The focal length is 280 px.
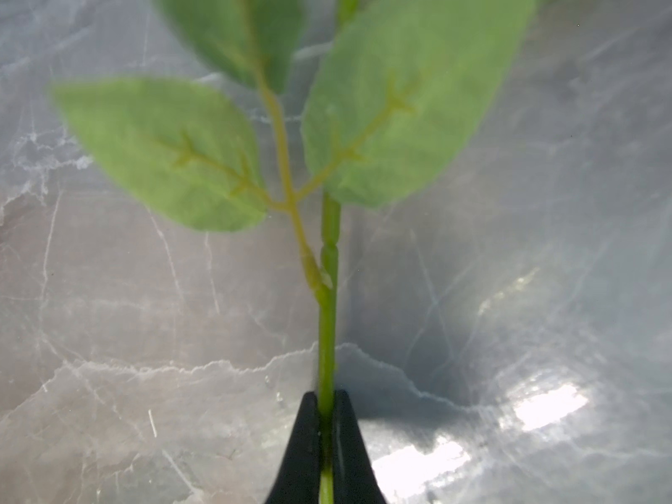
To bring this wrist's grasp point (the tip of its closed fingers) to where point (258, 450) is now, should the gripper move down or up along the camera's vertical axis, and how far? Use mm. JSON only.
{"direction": "down", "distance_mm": 25}

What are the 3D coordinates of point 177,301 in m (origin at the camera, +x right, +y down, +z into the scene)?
(-0.064, 0.019, 0.112)

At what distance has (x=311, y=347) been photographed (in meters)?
0.099

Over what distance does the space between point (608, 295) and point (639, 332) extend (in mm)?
11

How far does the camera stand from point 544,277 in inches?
3.09

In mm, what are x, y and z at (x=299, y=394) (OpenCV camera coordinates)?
(-13, 48, 103)

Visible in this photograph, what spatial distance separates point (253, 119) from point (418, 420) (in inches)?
4.23

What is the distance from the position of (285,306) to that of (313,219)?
0.031 meters

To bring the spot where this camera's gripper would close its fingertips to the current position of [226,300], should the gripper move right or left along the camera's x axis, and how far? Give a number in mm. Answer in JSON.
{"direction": "left", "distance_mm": 38}

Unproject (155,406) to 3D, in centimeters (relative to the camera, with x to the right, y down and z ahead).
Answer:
(-7.9, 6.3, 12.3)

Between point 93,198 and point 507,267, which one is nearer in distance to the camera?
point 507,267

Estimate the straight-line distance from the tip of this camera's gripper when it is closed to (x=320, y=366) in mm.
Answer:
11

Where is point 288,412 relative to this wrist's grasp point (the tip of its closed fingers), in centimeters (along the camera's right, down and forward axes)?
(-1.4, 0.7, 0.9)

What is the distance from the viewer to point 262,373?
0.348ft

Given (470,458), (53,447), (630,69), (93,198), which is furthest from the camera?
(53,447)

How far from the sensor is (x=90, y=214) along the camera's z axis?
0.391ft

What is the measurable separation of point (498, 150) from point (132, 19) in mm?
135

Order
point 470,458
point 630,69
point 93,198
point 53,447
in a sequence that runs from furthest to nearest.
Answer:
point 53,447
point 93,198
point 470,458
point 630,69

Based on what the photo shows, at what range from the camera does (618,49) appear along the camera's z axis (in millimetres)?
68

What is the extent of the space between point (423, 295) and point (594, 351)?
4.5 centimetres

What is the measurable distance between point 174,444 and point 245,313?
70mm

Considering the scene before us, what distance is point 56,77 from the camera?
0.115 metres

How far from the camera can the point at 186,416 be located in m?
0.119

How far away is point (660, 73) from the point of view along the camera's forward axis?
0.067 metres

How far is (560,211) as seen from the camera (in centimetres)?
7.6

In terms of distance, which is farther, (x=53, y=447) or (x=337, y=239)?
(x=53, y=447)
